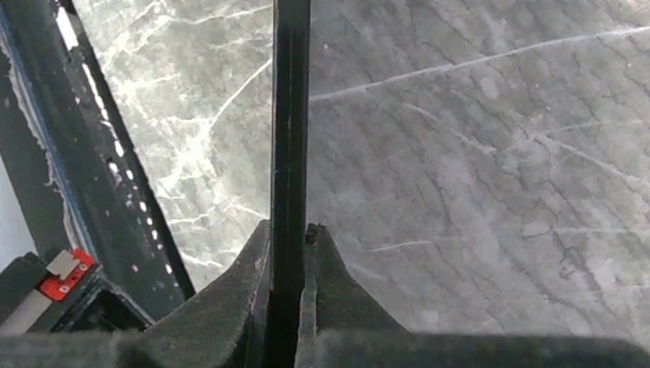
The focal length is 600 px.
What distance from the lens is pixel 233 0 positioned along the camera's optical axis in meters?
0.32

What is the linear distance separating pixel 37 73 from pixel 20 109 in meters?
0.03

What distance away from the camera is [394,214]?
28.0cm

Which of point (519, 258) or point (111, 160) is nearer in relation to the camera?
point (519, 258)

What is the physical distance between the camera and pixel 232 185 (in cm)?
33.0

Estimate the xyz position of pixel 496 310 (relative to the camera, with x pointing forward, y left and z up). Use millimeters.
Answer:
(259, -73, -54)

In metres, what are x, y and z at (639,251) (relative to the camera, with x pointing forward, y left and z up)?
(0.227, -0.119, -0.025)

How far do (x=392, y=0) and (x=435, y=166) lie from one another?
77 mm

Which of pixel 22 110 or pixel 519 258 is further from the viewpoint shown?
pixel 22 110

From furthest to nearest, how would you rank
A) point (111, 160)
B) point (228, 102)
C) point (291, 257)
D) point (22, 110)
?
1. point (22, 110)
2. point (111, 160)
3. point (228, 102)
4. point (291, 257)

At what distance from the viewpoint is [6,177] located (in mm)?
441

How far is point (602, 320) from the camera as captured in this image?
0.24 metres

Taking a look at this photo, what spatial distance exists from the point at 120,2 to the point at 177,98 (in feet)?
0.25

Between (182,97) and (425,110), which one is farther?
(182,97)

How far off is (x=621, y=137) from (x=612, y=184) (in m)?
0.02

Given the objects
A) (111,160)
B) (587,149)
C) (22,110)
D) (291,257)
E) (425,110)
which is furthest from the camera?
(22,110)

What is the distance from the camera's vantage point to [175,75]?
34.5 centimetres

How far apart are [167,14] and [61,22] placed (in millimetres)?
99

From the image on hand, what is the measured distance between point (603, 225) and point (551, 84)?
59mm

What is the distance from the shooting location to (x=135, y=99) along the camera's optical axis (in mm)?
364

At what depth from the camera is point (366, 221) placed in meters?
0.29

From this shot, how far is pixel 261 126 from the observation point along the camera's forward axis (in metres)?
0.32

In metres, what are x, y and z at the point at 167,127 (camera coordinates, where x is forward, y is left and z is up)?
(0.352, 0.093, 0.034)
